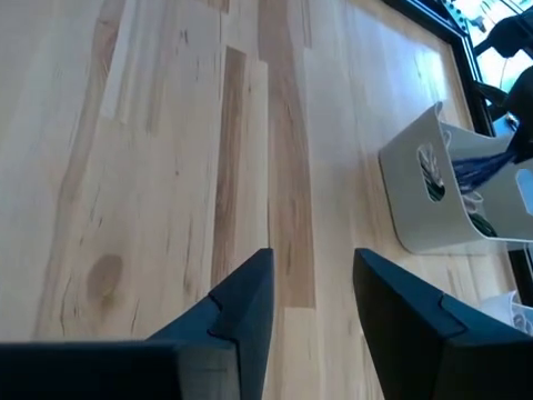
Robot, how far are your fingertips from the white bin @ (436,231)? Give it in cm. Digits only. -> 25.4
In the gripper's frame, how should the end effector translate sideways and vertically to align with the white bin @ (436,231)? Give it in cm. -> 12.9 to the right and 8.5 down
